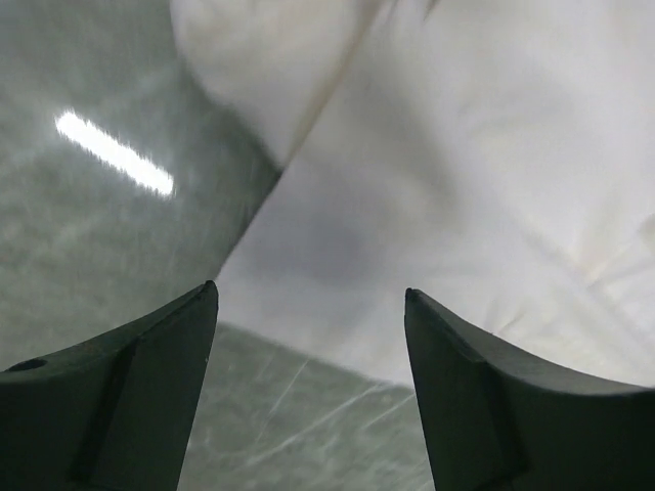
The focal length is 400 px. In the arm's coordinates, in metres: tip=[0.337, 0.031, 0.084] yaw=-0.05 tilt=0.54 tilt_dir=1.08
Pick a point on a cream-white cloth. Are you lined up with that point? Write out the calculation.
Cream-white cloth: at (465, 140)
Where the gripper would land: (282, 230)
Error right in the image ≈ 0.100 m
Error up in the image ≈ 0.045 m
Image right, in the arm's axes = (cos(yaw), sin(yaw)) = (cos(-0.05), sin(-0.05)) = (0.999, -0.050)
Image up, in the arm's axes = (-sin(yaw), cos(yaw)) = (0.050, 0.999)
Move = error right * image right + error up * image up = 0.100 * (0.999, -0.050) + 0.045 * (0.050, 0.999) = (0.102, 0.040) m
Goal = tip + move = (0.337, 0.031) + (0.102, 0.040) = (0.439, 0.071) m
Distance to move = sqrt(0.102^2 + 0.040^2) = 0.110 m
Lined up (within 0.02 m)? 0.110 >= 0.02, so no
